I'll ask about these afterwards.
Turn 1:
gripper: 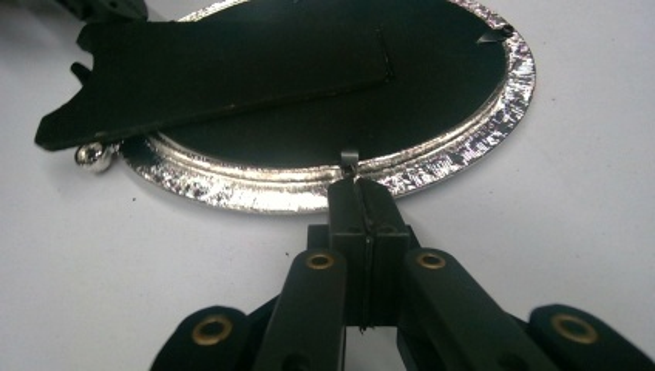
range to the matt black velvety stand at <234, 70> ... 0.130 m
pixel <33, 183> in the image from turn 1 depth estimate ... 0.129 m
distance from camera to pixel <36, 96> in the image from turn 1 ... 0.152 m
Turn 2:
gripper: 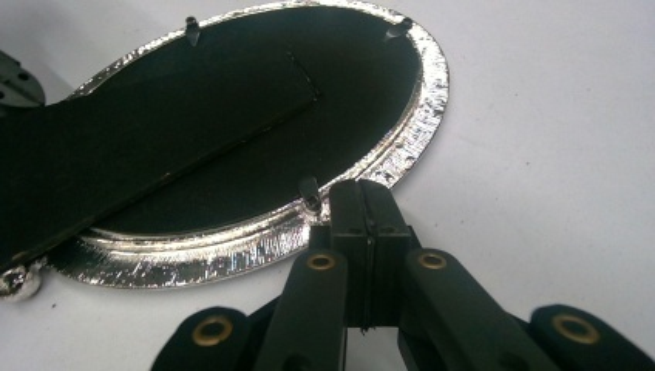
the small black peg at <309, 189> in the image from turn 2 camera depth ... 0.094 m
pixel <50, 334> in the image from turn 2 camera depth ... 0.103 m
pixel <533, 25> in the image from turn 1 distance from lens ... 0.158 m
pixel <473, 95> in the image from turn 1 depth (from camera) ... 0.128 m
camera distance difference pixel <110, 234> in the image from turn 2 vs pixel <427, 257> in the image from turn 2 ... 0.037 m
